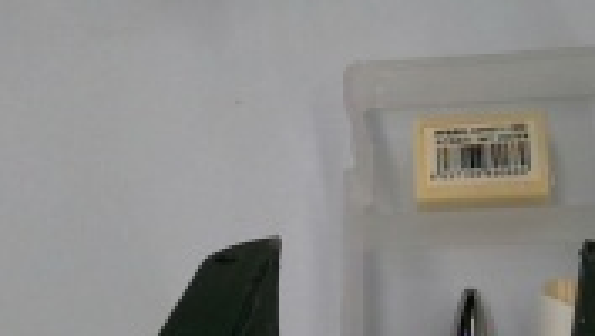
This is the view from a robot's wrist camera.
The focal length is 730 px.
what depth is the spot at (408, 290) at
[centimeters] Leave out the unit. 17.9
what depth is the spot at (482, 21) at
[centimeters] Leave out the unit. 20.9
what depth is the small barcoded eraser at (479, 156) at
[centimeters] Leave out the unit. 17.6
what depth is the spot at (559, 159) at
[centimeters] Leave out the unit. 18.6
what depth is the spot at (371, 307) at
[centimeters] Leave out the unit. 17.9
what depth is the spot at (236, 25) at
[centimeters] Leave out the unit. 22.6
